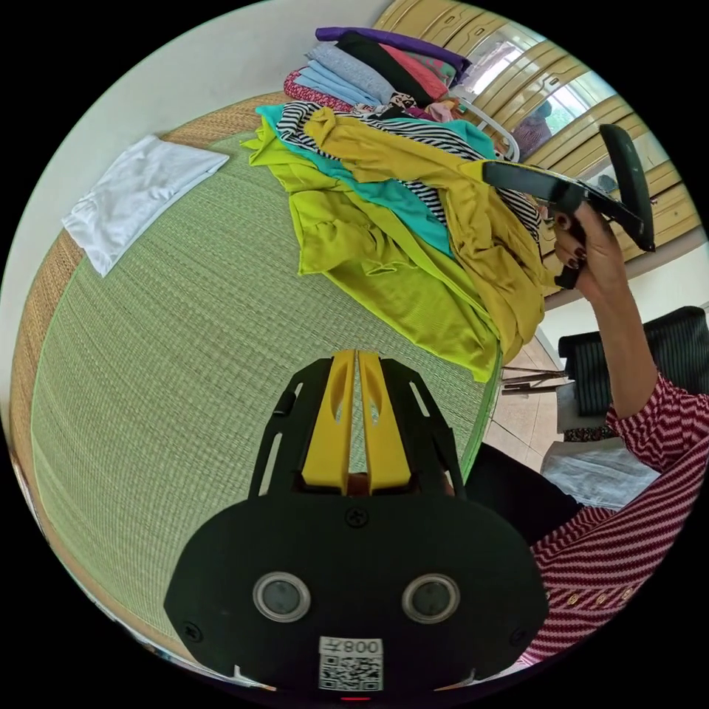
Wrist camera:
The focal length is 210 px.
What is the distance between the camera and the spot at (x=277, y=373)?
Answer:
about 213 mm
What is the distance between the camera and the spot at (x=313, y=214)?
Answer:
about 225 mm
What is the distance between the camera and the spot at (x=232, y=238)?
Answer:
about 215 mm
What is the distance between the camera and the spot at (x=438, y=277)?
Answer:
about 272 mm
What is the distance between the camera and the spot at (x=216, y=300)?
Answer:
about 203 mm
What is the distance between the camera and the spot at (x=501, y=294)?
Answer:
about 261 mm
